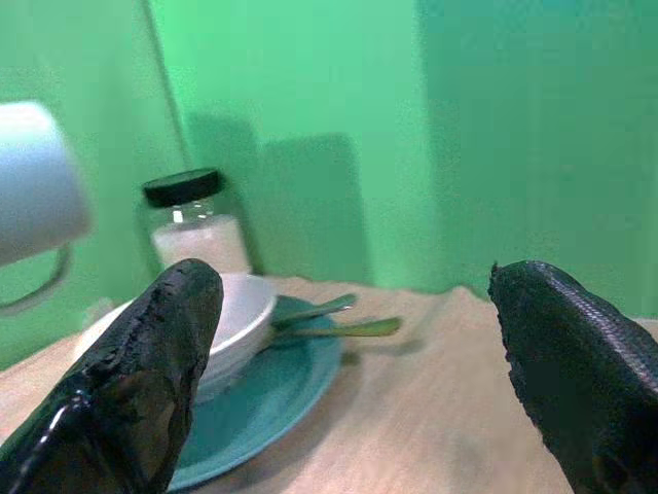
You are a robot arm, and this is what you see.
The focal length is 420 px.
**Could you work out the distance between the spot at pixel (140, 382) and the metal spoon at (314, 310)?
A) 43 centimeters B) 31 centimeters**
B

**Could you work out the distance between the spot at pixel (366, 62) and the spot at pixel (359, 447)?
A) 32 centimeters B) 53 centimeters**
A

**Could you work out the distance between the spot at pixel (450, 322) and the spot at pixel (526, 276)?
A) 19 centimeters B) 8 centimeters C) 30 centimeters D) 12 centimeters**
C

